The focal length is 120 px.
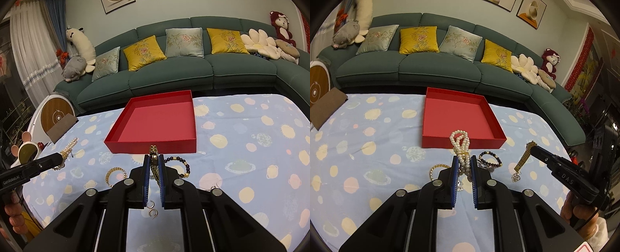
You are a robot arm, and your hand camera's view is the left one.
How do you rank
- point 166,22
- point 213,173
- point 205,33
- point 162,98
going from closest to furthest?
point 213,173 < point 162,98 < point 205,33 < point 166,22

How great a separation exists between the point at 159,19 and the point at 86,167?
1.759 meters

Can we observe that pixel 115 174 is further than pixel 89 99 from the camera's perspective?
No

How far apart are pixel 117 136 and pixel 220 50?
1.248 m

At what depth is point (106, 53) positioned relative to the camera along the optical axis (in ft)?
4.310

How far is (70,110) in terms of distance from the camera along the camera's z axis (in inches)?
46.23

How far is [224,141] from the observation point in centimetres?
27.5

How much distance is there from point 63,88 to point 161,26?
1406 mm

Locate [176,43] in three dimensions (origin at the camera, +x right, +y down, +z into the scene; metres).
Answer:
(0.225, -0.865, 1.073)

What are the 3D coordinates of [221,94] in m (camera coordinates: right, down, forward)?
(0.621, -0.297, 1.013)

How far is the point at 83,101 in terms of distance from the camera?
3.867 feet

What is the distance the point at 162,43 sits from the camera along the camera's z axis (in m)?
1.199

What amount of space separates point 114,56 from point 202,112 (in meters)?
1.360

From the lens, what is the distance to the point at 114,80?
1.096 meters

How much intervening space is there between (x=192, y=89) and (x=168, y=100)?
0.606m

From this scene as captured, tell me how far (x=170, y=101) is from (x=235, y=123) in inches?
9.86

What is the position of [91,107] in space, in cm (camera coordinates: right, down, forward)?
(-72.4, -21.6, 126.6)

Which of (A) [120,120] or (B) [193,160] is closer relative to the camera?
(B) [193,160]

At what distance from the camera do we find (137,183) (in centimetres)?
7.6

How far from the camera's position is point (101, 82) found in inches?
45.83

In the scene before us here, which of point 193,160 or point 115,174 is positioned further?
point 115,174

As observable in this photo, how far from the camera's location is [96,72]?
134.4cm

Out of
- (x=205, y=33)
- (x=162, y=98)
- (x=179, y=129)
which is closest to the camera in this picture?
(x=179, y=129)
